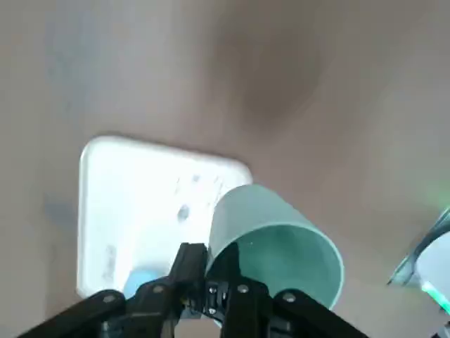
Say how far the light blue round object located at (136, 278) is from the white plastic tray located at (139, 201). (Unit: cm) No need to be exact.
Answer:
15
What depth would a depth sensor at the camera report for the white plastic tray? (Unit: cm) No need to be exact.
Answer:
38
